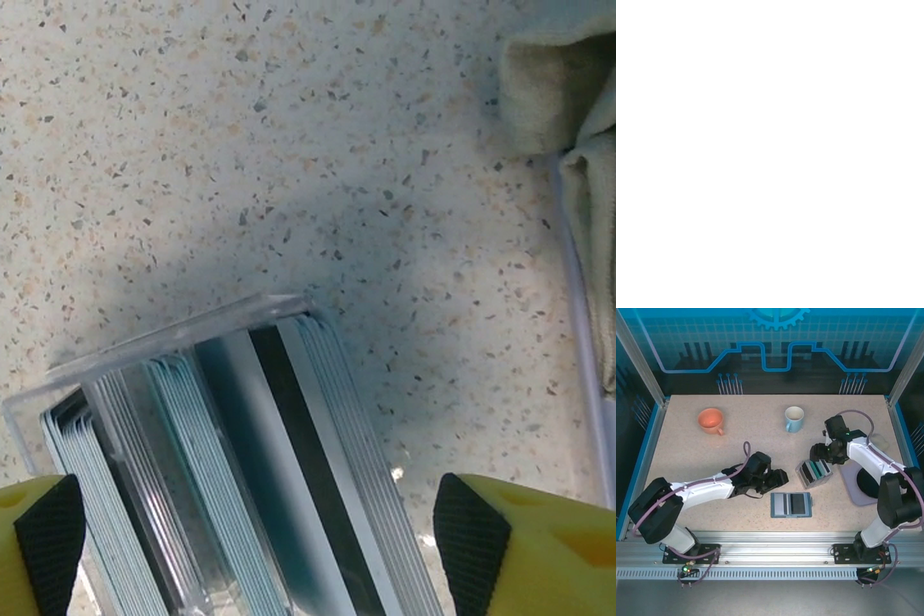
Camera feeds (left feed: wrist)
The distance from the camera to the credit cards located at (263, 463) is 4.5 in.
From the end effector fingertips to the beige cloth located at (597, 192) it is 4.2 in.
